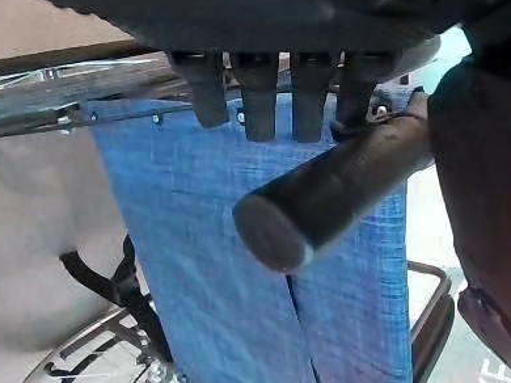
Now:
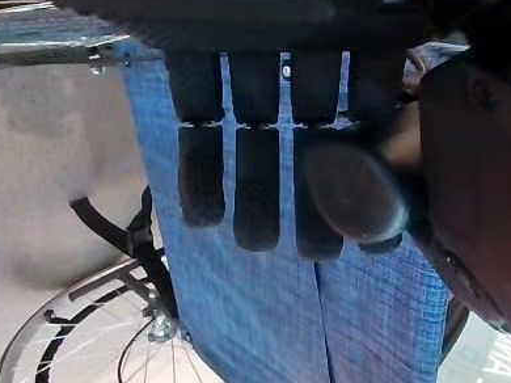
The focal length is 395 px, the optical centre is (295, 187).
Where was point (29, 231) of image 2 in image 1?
[24, 291]
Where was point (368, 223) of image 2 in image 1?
moved
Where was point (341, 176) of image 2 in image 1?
moved
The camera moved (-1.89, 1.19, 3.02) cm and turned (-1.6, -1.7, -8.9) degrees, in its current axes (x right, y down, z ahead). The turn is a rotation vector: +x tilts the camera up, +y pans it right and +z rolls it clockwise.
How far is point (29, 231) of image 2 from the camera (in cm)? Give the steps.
Same point in image 1: (24, 291)
Lens distortion: small
Corrected for the turn = (24, 291) rotated by (1.6, 1.7, 8.9) degrees = (31, 236)
Disparity in y = 236 - 231 = 5 px, too small to triangulate
Estimated depth ~ 71.1 cm
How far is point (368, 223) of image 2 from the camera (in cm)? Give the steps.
Same point in image 1: it moved, so can't triangulate
Estimated depth ~ 9.9 cm
